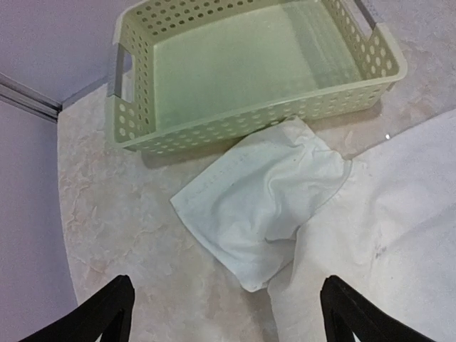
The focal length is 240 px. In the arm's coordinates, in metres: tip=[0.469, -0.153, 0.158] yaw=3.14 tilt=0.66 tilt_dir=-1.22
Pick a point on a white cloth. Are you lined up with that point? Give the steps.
White cloth: at (244, 208)
Where the gripper would land if lowered straight down: (266, 245)
Gap right in the picture ≈ -0.022 m
Gap up in the picture ≈ 0.039 m
Picture right, in the arm's axes = (cos(yaw), sin(yaw)) = (cos(3.14), sin(3.14)) = (-1.000, 0.002)
Picture up, in the arm's axes = (-sin(yaw), cos(yaw)) = (-0.002, -1.000)
Move = gap right × picture right + gap up × picture up = -0.022 × (-1.000, 0.002) + 0.039 × (-0.002, -1.000) = (0.022, -0.039) m
Target = tip + move = (0.469, -0.153) + (0.022, -0.039) = (0.491, -0.192) m
Distance to move = √(0.022² + (-0.039)²) = 0.045 m
Lined up (within 0.02 m)? 0.045 ≥ 0.02, so no
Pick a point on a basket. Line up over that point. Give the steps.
Basket: at (224, 68)
Where the gripper would land if lowered straight down: (266, 245)
Gap right in the picture ≈ -0.048 m
Gap up in the picture ≈ 0.215 m
Picture right, in the arm's axes = (cos(yaw), sin(yaw)) = (cos(3.14), sin(3.14)) = (-1.000, 0.002)
Picture up, in the arm's axes = (-sin(yaw), cos(yaw)) = (-0.002, -1.000)
Move = gap right × picture right + gap up × picture up = -0.048 × (-1.000, 0.002) + 0.215 × (-0.002, -1.000) = (0.048, -0.215) m
Target = tip + move = (0.469, -0.153) + (0.048, -0.215) = (0.517, -0.368) m
Distance to move = √(0.048² + (-0.215)²) = 0.220 m
Already lined up (within 0.02 m)? 0.220 ≥ 0.02, so no
